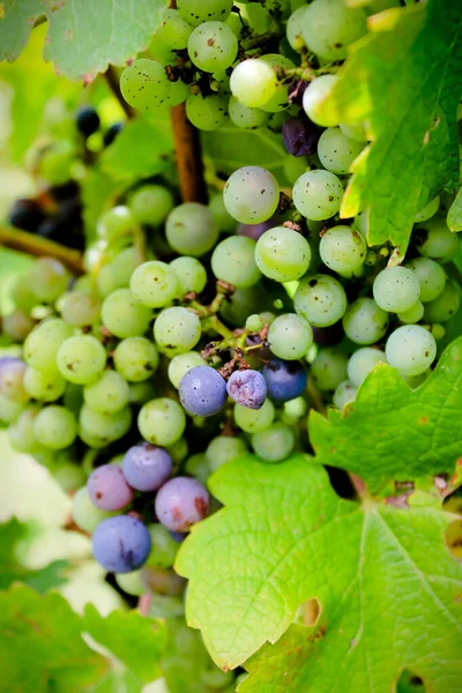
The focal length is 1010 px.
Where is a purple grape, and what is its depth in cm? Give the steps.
Location: (121, 544)
Edge pixels: (94, 551), (150, 537)
Size in pixels = √((150 - 94)² + (551 - 537)²) = 58 px
Actual size ≈ 1.5 cm
Distance = focal length · actual size / size in pixels = 1010 · 1.5 / 58 = 26.1 cm
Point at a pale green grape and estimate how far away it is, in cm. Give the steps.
Location: (282, 254)
Edge pixels: (260, 237), (305, 272)
Size in pixels = √((305 - 260)² + (272 - 237)²) = 57 px
Actual size ≈ 1.3 cm
Distance = focal length · actual size / size in pixels = 1010 · 1.3 / 57 = 23.0 cm
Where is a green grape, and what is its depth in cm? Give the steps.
Location: (251, 194)
Edge pixels: (247, 223), (254, 166)
Size in pixels = √((254 - 247)² + (223 - 166)²) = 57 px
Actual size ≈ 1.3 cm
Distance = focal length · actual size / size in pixels = 1010 · 1.3 / 57 = 23.0 cm
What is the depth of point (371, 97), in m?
0.200
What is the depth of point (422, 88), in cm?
20.5
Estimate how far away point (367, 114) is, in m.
0.201
